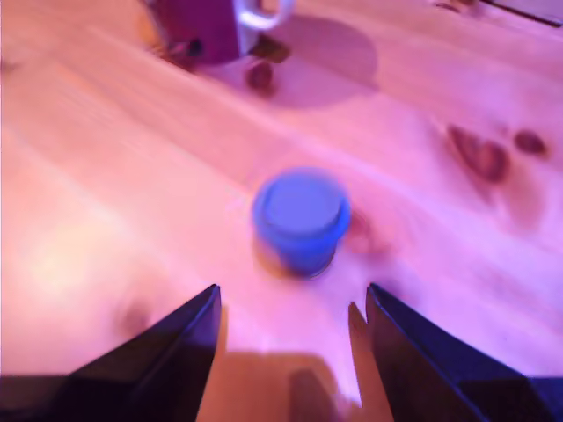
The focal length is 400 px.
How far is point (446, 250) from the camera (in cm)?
18.2
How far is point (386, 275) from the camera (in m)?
0.18
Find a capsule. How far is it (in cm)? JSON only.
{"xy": [300, 218], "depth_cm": 14.7}
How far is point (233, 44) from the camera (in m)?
0.25
